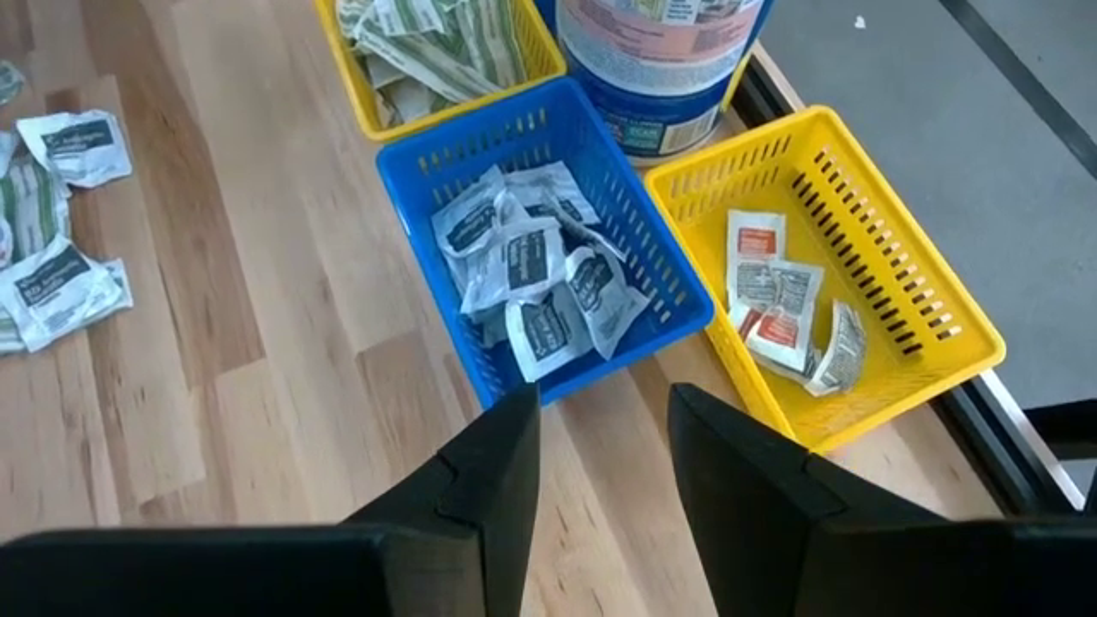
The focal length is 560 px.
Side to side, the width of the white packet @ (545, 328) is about 4.0 cm.
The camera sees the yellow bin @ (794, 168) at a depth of 32.1 cm.
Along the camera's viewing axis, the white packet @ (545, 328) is 27.4 cm out.
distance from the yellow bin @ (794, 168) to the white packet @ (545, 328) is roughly 17.6 cm
